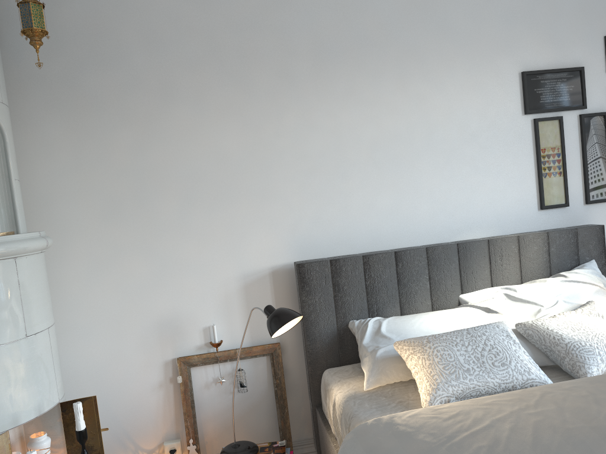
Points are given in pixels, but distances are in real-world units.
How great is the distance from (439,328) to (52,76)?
86.2 inches

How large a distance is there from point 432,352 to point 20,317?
62.9 inches

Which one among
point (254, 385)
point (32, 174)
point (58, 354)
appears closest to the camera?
point (58, 354)

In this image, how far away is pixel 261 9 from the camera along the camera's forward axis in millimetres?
2646

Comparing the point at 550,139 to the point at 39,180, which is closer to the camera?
the point at 39,180

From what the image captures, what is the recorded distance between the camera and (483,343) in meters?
2.10

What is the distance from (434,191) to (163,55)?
1.56m

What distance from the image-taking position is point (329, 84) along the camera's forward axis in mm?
2718

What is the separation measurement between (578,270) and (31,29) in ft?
9.15

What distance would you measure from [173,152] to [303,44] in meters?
0.86

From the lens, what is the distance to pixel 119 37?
256 cm

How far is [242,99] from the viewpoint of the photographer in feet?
8.72

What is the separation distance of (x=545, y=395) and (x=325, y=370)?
1.07 metres

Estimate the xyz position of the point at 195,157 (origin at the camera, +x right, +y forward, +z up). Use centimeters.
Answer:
(-54, 264, 40)

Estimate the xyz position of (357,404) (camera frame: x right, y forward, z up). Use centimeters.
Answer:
(22, 209, -67)

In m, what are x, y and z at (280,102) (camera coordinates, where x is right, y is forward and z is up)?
(-0.11, 2.69, 0.69)

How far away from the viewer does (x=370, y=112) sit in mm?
2757

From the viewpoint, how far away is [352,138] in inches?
108

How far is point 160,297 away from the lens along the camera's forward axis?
2.65 meters

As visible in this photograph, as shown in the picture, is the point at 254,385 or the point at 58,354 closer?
the point at 58,354

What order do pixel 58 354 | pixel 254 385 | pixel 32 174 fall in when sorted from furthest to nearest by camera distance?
1. pixel 254 385
2. pixel 32 174
3. pixel 58 354

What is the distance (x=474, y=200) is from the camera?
287 centimetres

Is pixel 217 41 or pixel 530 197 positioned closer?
pixel 217 41
